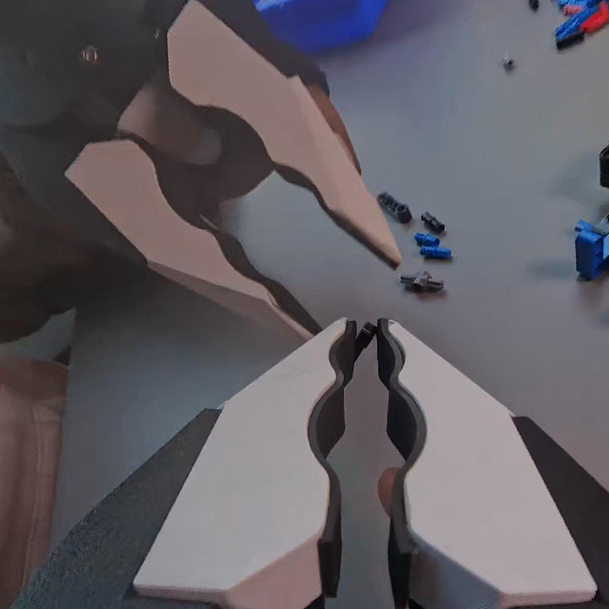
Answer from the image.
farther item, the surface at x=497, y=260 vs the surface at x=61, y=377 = The surface at x=61, y=377
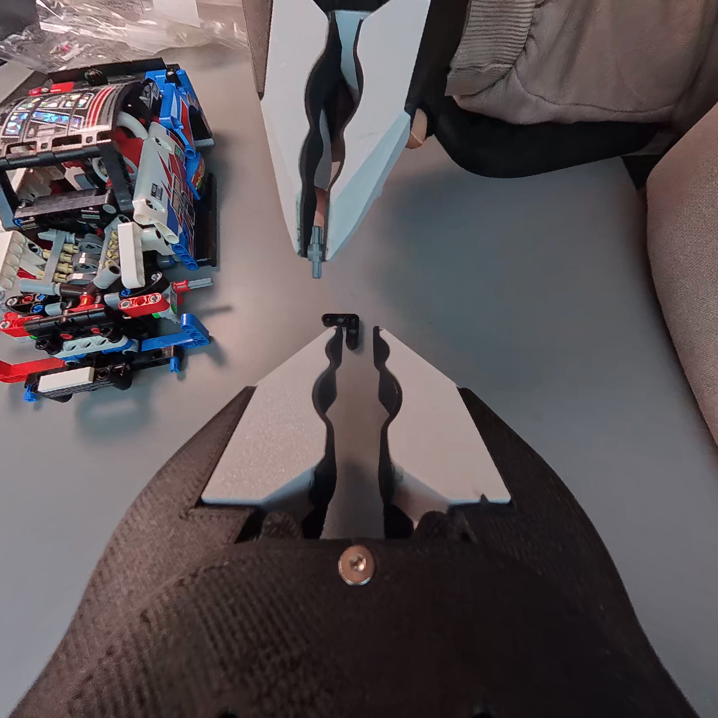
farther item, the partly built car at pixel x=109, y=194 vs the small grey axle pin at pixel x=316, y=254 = The partly built car
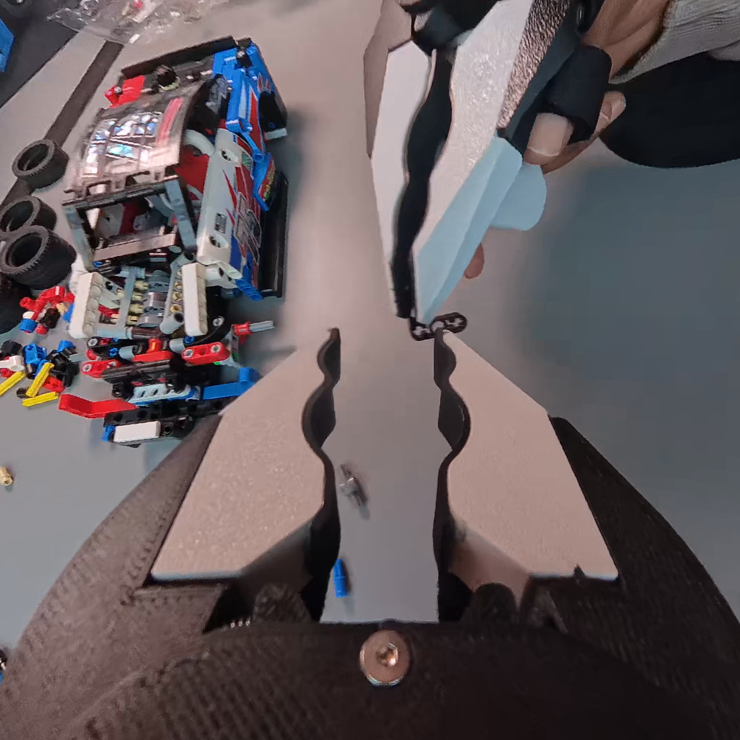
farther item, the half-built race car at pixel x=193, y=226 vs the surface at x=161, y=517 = The half-built race car at pixel x=193, y=226
